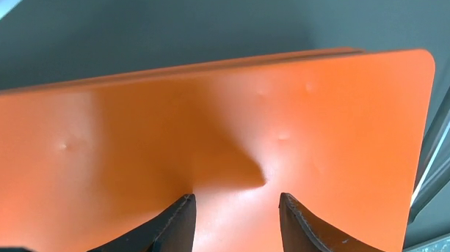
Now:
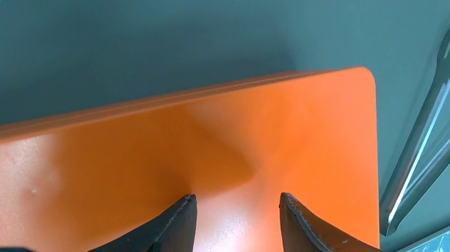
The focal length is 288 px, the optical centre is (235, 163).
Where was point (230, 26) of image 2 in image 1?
[253, 3]
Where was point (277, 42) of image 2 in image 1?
[297, 21]
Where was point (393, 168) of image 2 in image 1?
hidden
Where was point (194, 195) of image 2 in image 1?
on the gripper
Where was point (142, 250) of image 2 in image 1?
on the gripper
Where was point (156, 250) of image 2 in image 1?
on the gripper
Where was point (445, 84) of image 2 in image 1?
out of view
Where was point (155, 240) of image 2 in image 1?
on the gripper
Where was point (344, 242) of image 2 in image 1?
on the gripper
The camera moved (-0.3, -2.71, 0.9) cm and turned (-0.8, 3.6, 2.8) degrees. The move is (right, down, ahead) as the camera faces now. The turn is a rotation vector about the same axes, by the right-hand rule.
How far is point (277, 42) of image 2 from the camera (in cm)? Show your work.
In image 1: (297, 21)
Lens distortion: small
With the camera's turn undone = (297, 21) rotated by (0.8, -3.6, -2.8) degrees = (272, 15)
Parallax in y = 15 - 42 = -27 px
Pixels from centre = 15 - 163 = -148 px
Depth = (focal length * move down - pixels from centre * move ahead) / parallax = (288 * (-2.71) - (-148) * 0.9) / (-27) = (-780.48 - (-133.2)) / (-27) = -647.28 / (-27) = 24.0 cm
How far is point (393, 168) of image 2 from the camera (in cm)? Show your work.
In image 1: hidden, so can't triangulate
Estimated depth: about 34.8 cm
